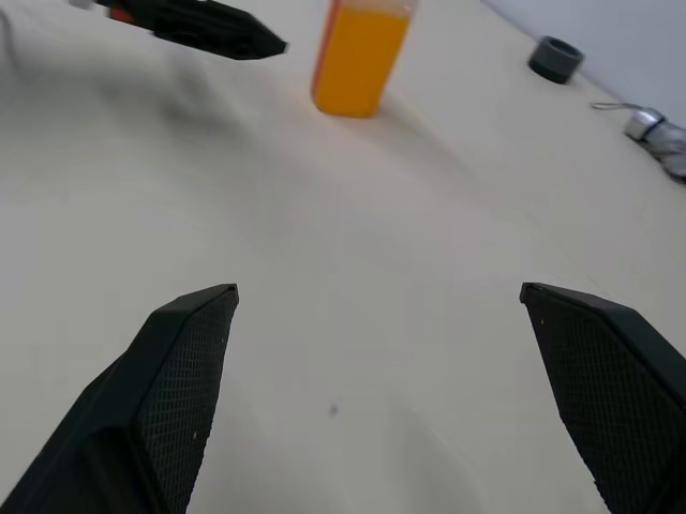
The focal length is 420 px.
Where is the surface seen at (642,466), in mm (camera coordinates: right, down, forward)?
(46, 31, 63)

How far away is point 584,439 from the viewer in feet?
0.252

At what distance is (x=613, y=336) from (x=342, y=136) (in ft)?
0.967

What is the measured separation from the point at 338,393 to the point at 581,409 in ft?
0.422

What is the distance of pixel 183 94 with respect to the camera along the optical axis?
31.5 cm

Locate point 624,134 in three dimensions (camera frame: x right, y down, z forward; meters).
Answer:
(0.350, -0.152, 0.514)

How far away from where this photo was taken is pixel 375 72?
1.086 ft

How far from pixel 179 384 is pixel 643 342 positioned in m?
0.075

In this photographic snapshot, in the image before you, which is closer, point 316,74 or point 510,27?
point 316,74

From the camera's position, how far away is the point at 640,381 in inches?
2.51

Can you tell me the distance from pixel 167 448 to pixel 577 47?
75.2 centimetres

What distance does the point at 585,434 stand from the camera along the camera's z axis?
7.7cm

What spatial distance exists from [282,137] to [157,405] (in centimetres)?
27.8

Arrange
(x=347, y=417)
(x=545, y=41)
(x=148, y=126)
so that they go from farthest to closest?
(x=545, y=41)
(x=148, y=126)
(x=347, y=417)

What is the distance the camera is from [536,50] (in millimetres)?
570

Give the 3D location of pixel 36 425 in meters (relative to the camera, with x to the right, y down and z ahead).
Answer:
(-0.112, 0.062, 0.155)

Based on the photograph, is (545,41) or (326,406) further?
(545,41)

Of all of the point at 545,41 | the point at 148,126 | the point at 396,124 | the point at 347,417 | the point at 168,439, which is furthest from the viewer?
the point at 545,41

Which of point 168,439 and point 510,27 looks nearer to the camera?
point 168,439

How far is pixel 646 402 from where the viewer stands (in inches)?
2.46

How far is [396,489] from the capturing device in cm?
16.8

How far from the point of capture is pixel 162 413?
0.063m

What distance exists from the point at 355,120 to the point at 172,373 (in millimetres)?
327
